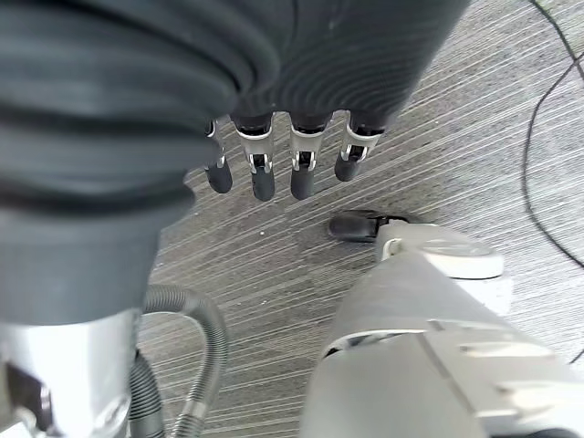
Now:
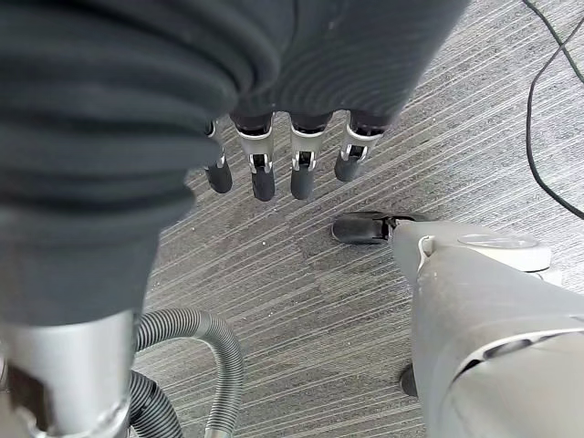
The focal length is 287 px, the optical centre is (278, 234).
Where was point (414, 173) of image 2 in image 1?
[413, 175]
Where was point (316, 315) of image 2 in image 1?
[307, 306]
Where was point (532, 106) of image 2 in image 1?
[537, 115]
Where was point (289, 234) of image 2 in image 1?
[287, 227]
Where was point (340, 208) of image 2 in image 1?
[338, 204]
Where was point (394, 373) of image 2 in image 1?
hidden
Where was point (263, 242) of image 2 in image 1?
[261, 232]
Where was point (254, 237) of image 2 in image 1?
[253, 226]
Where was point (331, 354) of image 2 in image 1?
[319, 345]
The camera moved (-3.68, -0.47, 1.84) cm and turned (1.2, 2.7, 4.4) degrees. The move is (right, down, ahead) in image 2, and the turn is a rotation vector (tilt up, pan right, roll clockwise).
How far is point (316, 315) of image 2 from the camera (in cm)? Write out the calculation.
In image 1: (307, 306)
Lens distortion: small
Corrected for the turn = (307, 306) rotated by (-1.2, -2.7, -4.4) degrees = (299, 310)
Shift in x = 299 − 316 = -17 px
Pixels from centre = 299 − 278 = 21 px
Depth = (focal length × move right − pixels from centre × move ahead) / shift = (287 × (-3.68) − 21 × 1.84) / (-17) = (-1056.16 − 38.64) / (-17) = -1094.8 / (-17) = 64.4 cm
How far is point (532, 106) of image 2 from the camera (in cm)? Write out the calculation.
In image 1: (537, 115)
Lens distortion: small
Corrected for the turn = (537, 115) rotated by (-1.2, -2.7, -4.4) degrees = (502, 108)
Shift in x = 502 − 532 = -30 px
Pixels from centre = 502 − 278 = 224 px
Depth = (focal length × move right − pixels from centre × move ahead) / shift = (287 × (-3.68) − 224 × 1.84) / (-30) = (-1056.16 − 412.16) / (-30) = -1468.32 / (-30) = 48.9 cm
